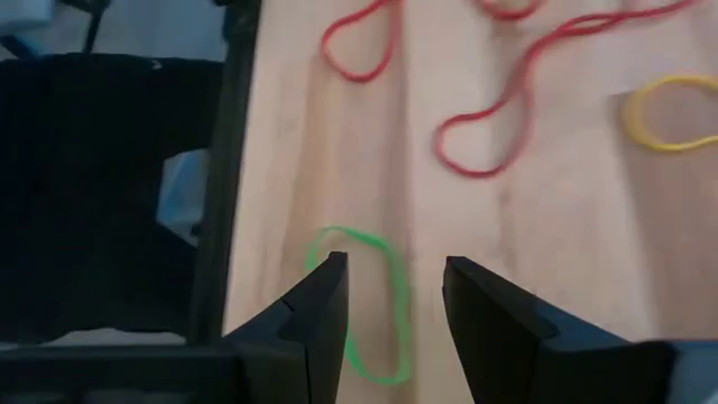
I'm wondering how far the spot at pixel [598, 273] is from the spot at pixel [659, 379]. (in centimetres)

Around 11.8 centimetres

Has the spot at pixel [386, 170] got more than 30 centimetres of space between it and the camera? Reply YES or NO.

NO

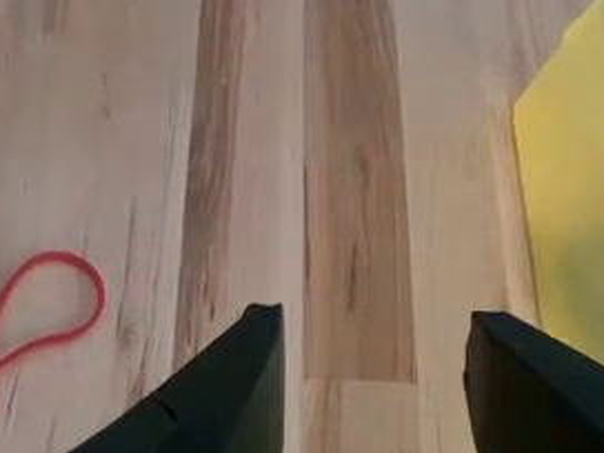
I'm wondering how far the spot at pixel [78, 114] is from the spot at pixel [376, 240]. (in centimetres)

Around 11.7 centimetres

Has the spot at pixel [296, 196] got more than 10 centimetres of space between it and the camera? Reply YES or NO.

YES

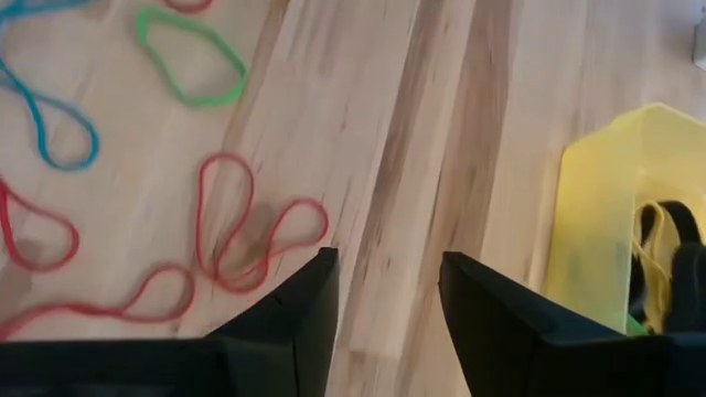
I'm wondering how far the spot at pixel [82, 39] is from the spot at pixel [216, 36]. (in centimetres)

Around 7.1 centimetres

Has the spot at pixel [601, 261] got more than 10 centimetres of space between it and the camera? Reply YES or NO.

YES

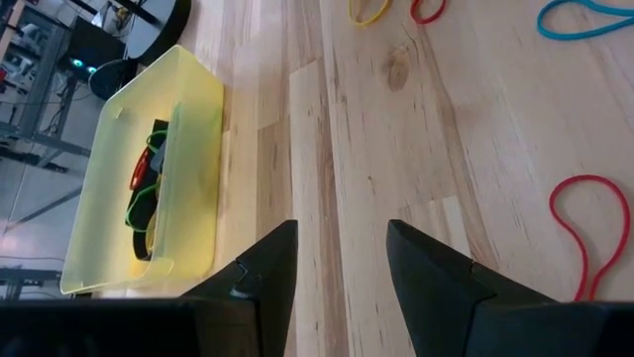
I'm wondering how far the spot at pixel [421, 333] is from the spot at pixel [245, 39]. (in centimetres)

Around 40.8 centimetres

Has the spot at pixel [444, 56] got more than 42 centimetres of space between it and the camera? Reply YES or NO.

NO

